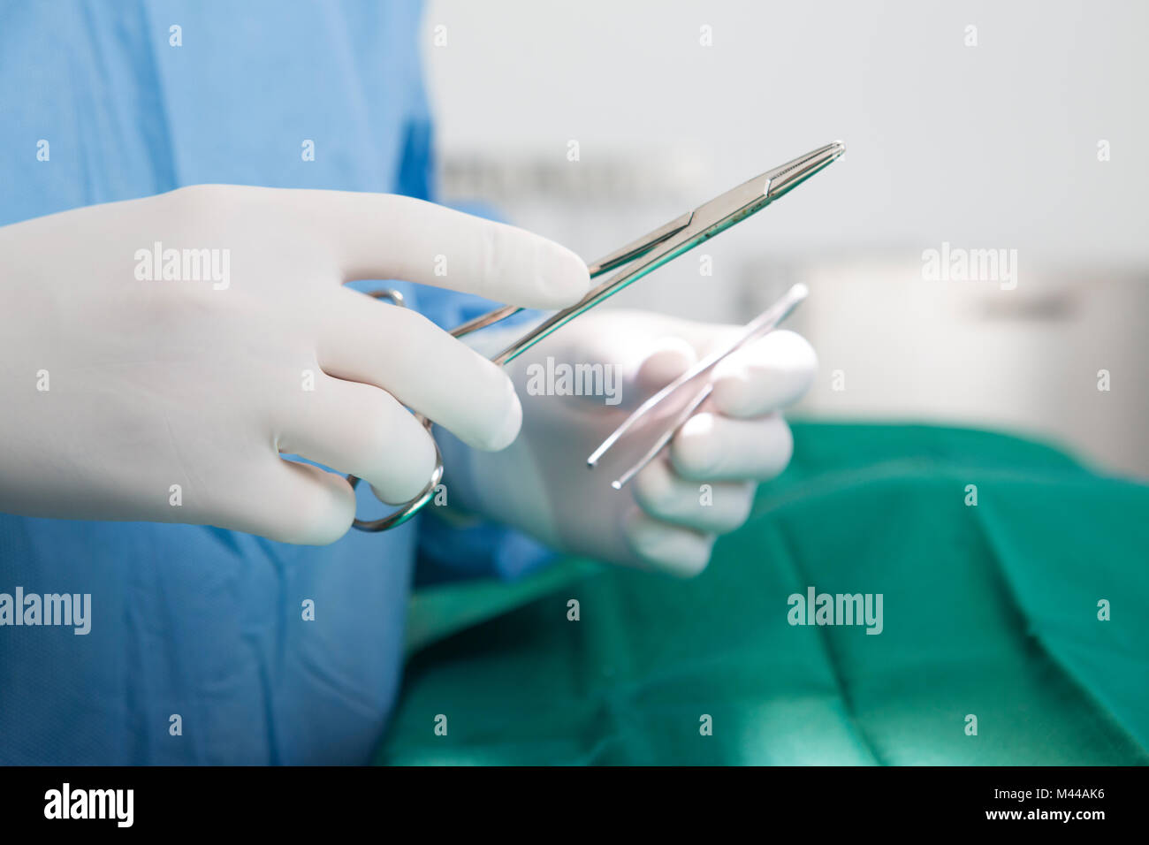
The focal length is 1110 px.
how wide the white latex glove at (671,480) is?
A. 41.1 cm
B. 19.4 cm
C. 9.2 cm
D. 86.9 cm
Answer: C
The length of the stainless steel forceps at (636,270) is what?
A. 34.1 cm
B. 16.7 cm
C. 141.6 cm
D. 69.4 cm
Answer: B
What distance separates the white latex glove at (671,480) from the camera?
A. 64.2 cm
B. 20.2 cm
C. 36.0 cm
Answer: C
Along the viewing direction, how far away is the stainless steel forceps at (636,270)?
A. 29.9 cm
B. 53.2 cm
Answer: A
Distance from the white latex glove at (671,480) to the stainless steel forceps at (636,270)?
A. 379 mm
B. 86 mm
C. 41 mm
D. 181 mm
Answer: B
